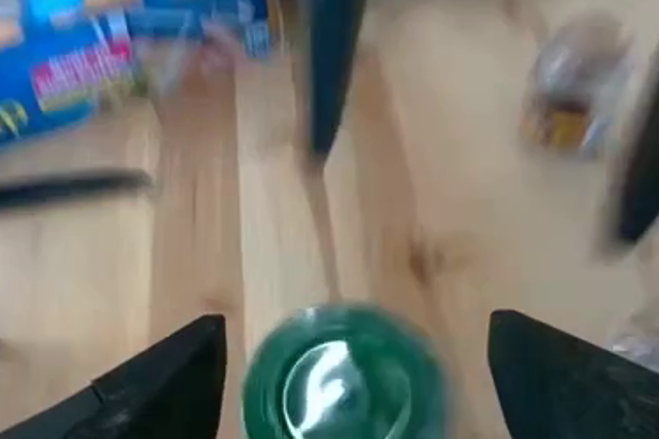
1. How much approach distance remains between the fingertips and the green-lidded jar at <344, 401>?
0.6 cm along the approach axis.
